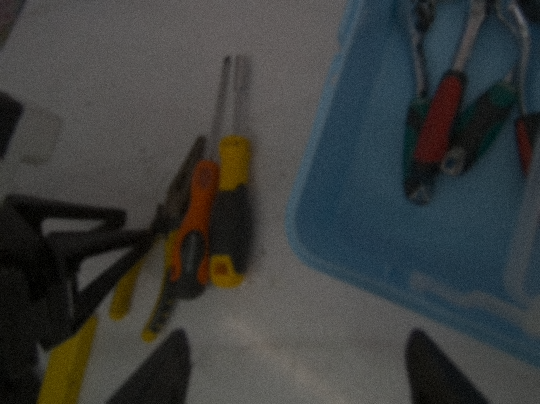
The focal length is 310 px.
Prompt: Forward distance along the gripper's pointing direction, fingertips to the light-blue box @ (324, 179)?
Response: 0.107 m

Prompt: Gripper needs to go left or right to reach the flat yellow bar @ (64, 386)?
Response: left

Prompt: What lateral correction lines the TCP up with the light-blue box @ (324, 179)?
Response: right: 0.020 m

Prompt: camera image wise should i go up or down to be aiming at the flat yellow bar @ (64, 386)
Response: down

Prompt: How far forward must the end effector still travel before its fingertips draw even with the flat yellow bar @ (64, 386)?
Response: 0.100 m

